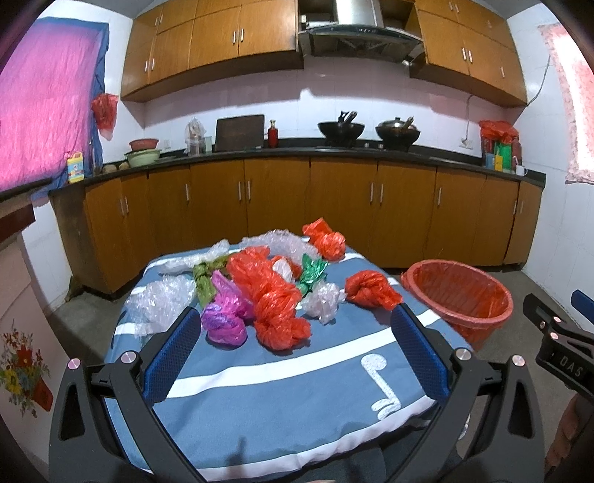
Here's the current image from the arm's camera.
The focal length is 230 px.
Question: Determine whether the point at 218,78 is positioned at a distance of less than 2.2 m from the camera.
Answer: Yes

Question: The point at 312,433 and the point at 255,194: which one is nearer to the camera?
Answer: The point at 312,433

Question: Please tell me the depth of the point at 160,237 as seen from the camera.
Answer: 1.50 m

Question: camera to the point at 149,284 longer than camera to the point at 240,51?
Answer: No

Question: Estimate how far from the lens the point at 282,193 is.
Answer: 1.29 m

